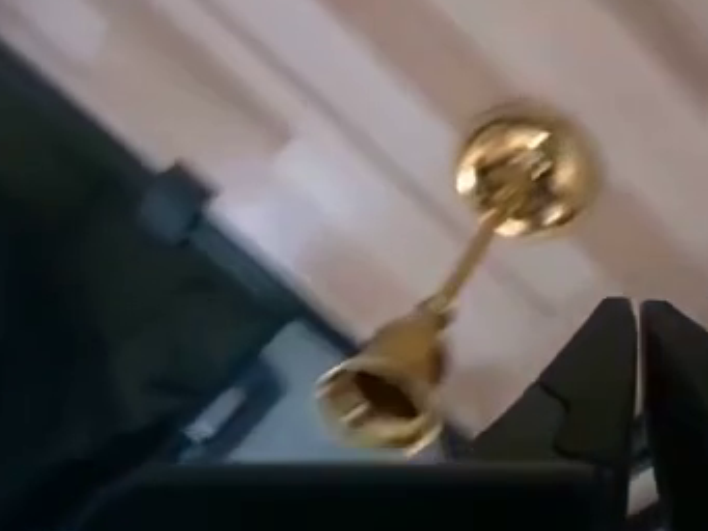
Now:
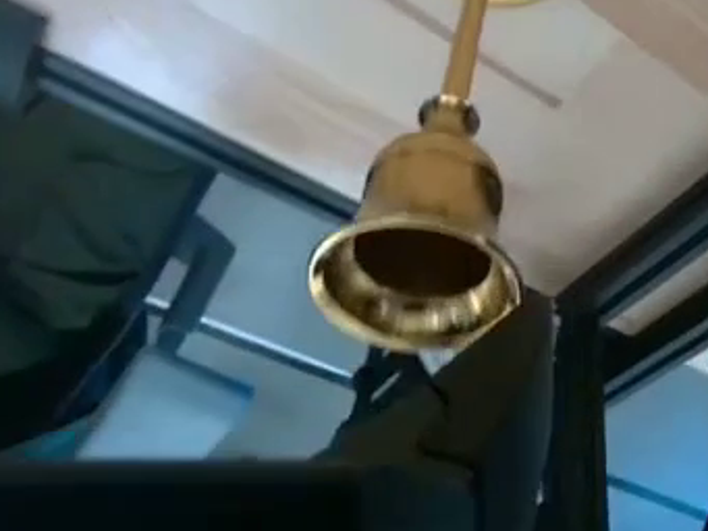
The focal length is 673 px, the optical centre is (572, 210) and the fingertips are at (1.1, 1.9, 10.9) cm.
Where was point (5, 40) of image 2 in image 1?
[180, 203]
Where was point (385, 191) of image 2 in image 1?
[378, 351]
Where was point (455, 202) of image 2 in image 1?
[411, 369]
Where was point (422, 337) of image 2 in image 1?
[376, 439]
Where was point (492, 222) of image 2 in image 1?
[428, 389]
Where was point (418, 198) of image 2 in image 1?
[394, 359]
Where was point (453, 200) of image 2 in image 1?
[410, 367]
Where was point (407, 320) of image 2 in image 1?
[371, 431]
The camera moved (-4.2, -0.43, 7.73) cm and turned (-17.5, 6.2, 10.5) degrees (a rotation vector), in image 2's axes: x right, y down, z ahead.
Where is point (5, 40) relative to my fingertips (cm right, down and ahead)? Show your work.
Same point in image 1: (180, 203)
Lens distortion: small, but there's too little parallax to triangulate reliably
Depth ≈ 24.1 cm
Right of the camera ≈ -20.6 cm
Down from the camera ≈ -6.2 cm
Offset = (right, down, depth) - fingertips = (-20.6, -6.2, 24.1) - (1.1, 1.9, 10.9) = (-21.7, -8.1, 13.2) cm
Between the fingers? no
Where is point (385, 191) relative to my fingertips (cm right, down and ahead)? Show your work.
Same point in image 1: (378, 351)
Lens distortion: small
Corrected for the turn = (378, 351) rotated by (17.5, -6.2, -10.5) degrees = (313, 186)
Shift in x = 313 - 385 = -72 px
Pixels from centre = 313 - 572 = -259 px
Depth = (focal length * move right - pixels from centre * move ahead) / shift = (673 * (-4.2) - (-259) * 7.73) / (-72) = (-2826.6 - (-2002.07)) / (-72) = -824.53 / (-72) = 11.5 cm
Right of the camera = (x - centre x) * depth / focal length = (385 - 572) * 11.5 / 673 = -3.2 cm
Down from the camera = (y - centre y) * depth / focal length = (191 - 210) * 11.5 / 673 = -0.3 cm
Offset = (right, down, depth) - fingertips = (-3.2, -0.3, 11.5) - (1.1, 1.9, 10.9) = (-4.3, -2.2, 0.6) cm
Between the fingers? no
